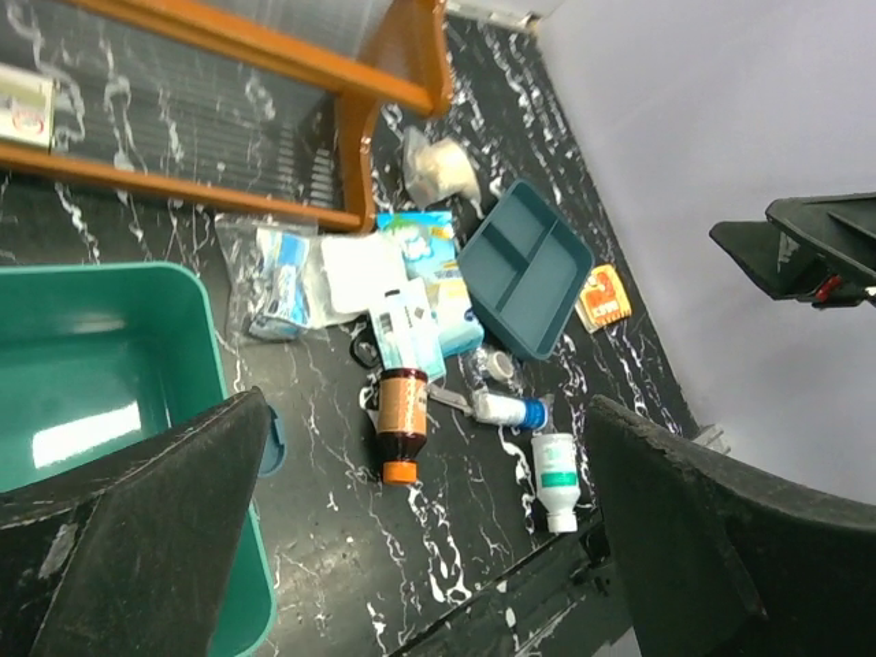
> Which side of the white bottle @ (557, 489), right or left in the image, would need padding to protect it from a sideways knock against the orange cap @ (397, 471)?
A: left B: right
A
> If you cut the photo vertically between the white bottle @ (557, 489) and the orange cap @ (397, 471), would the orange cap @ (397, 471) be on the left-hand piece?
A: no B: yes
B
